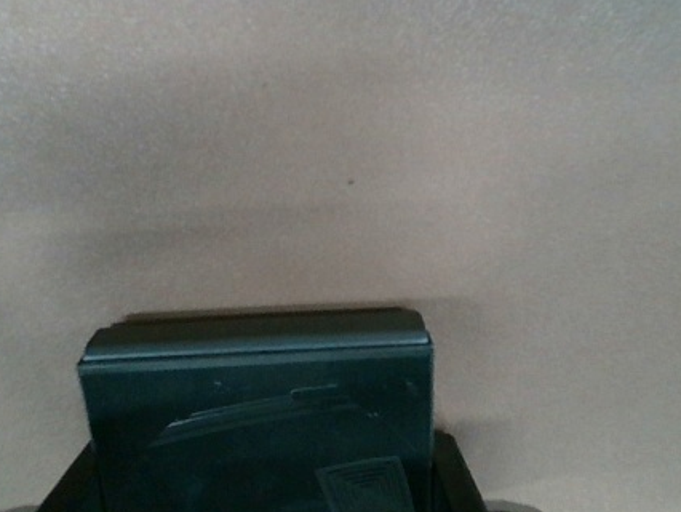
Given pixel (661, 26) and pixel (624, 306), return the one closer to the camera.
pixel (661, 26)

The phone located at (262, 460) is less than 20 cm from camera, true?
yes

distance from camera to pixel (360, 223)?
approximately 13.0 cm

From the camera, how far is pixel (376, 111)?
approximately 12.2 cm

